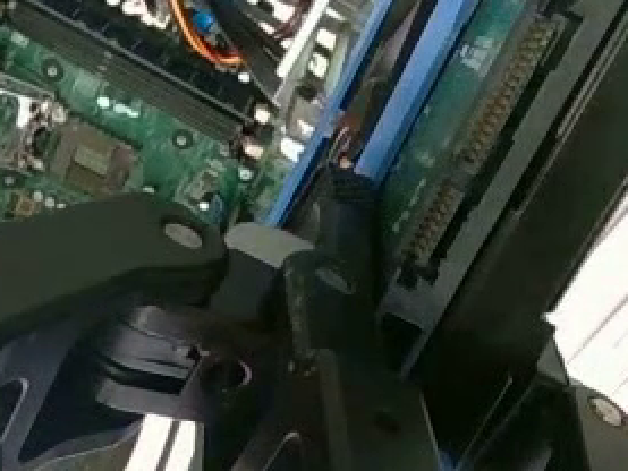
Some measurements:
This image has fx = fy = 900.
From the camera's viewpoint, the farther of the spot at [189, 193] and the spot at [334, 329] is the spot at [189, 193].
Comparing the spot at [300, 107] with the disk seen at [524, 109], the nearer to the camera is the disk seen at [524, 109].
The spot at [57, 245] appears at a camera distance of 97 millimetres.
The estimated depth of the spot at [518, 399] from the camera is 123 millimetres.
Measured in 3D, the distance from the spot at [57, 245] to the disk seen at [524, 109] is 59 millimetres.
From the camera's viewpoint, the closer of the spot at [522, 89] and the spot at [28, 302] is the spot at [28, 302].
